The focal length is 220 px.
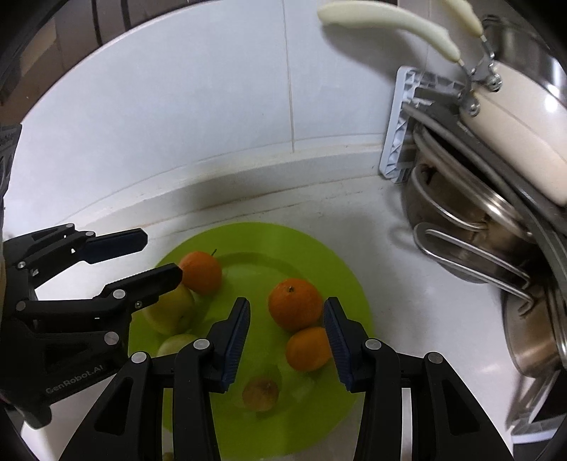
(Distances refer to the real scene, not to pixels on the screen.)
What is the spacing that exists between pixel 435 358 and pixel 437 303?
0.154m

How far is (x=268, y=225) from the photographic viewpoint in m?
0.223

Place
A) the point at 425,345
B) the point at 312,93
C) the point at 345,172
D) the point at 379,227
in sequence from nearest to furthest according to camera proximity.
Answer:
1. the point at 425,345
2. the point at 312,93
3. the point at 379,227
4. the point at 345,172

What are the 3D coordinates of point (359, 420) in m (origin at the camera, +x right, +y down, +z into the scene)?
(0.059, 0.143, 0.126)

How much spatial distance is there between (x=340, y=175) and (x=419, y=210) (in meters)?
0.122

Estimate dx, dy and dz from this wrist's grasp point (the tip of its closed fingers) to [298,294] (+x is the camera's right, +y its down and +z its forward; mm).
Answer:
(8, 1, 28)

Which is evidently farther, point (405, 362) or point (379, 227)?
point (379, 227)

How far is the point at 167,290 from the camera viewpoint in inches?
4.75

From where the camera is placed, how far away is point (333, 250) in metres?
0.227

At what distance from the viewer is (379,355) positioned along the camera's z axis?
68 mm

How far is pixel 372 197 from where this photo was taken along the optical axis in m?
0.270

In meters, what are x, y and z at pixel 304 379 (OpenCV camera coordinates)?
(0.014, 0.107, 0.146)

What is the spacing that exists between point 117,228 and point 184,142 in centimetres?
17.1

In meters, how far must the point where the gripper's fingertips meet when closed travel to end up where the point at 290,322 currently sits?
0.035

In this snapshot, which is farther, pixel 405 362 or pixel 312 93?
pixel 312 93

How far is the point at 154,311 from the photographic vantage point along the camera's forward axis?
0.477 feet

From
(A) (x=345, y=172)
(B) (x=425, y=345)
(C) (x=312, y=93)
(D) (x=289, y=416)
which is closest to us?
(D) (x=289, y=416)

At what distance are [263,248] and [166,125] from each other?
6.90 inches

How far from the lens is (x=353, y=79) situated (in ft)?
0.627

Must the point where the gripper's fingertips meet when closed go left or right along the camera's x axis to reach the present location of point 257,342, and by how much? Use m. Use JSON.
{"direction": "left", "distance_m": 0.026}

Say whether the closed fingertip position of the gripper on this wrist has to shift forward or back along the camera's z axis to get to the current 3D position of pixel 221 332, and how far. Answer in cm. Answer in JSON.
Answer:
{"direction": "back", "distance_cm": 4.2}

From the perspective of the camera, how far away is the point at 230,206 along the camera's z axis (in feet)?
0.901

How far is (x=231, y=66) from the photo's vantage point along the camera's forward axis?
0.518 ft

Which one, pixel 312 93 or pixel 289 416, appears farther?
pixel 312 93

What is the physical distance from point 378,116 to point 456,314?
0.258 metres

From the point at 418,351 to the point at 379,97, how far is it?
0.288 meters

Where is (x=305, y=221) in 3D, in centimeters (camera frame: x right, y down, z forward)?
(2.1, -2.5, 25.2)
